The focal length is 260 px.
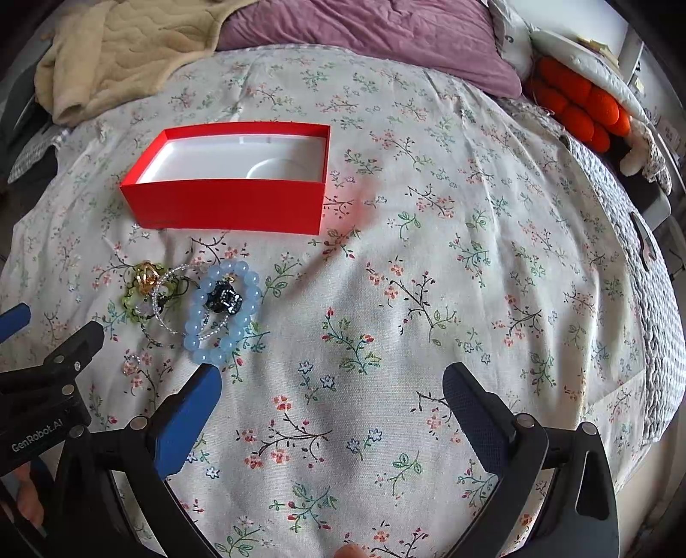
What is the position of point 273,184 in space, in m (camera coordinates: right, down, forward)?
(-0.043, -0.074, 0.170)

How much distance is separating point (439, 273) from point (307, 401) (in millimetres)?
145

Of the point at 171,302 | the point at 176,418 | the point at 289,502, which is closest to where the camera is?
the point at 176,418

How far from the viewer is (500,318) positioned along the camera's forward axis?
0.647 ft

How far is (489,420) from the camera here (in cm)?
6.5

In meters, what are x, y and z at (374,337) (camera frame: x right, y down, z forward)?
(0.027, 0.033, 0.182)

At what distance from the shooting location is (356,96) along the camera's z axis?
1.062 ft

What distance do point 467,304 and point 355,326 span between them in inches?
3.87

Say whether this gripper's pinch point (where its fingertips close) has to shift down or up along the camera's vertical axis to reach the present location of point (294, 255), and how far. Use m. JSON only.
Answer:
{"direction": "up", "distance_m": 0.064}

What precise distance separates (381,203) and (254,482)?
0.812ft

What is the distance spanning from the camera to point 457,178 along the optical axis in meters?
0.272

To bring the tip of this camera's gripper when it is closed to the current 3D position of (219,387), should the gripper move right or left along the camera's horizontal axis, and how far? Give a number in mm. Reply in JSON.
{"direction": "left", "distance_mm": 52}

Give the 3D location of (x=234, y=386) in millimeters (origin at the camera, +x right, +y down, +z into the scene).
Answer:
(-67, 64, 158)

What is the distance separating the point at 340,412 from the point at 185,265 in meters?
0.162

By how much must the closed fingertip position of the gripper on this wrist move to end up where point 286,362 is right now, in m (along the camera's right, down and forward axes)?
(-0.034, 0.013, 0.044)

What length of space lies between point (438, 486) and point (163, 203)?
302 mm

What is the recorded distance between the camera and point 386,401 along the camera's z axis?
0.160 metres

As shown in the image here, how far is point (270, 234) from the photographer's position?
0.697ft

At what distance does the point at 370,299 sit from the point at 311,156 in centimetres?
13.4

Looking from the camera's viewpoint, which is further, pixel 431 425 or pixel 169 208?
pixel 169 208

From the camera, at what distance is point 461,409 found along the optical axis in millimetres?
86

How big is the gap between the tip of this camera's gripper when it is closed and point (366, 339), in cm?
5.6

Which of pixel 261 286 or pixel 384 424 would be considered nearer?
pixel 384 424

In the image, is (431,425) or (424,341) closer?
(431,425)

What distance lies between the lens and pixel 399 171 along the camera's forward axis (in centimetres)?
26.3

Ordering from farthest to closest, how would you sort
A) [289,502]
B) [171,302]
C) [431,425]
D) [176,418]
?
[171,302], [431,425], [289,502], [176,418]

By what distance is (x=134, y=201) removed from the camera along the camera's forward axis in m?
0.172
